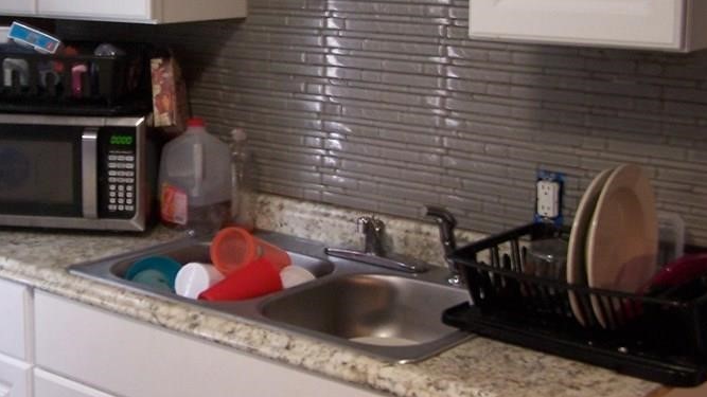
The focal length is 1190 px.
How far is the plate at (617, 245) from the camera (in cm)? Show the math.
Opposite edges: (622, 164), (615, 324)
True size ≈ 26.9 cm
Size in pixels = √((622 − 615)² + (324 − 164)²) = 160 px
Distance = focal length × true size ÷ size in pixels = 1190 × 26.9 ÷ 160 = 200.1 cm
